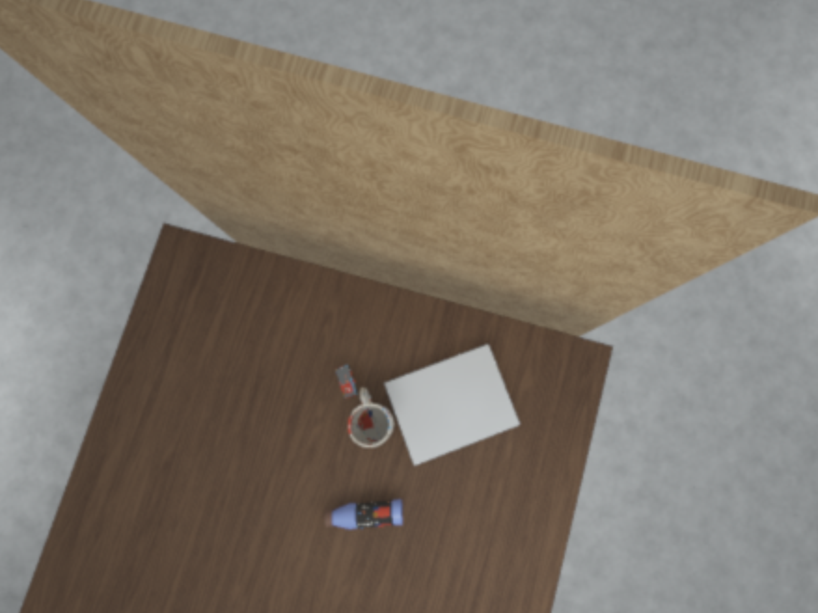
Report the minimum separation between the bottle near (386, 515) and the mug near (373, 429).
10.7cm
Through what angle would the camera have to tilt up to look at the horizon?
78 degrees
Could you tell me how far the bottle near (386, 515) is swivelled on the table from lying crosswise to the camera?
4 degrees
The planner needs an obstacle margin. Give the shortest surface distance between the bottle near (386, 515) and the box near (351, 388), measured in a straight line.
19.5cm
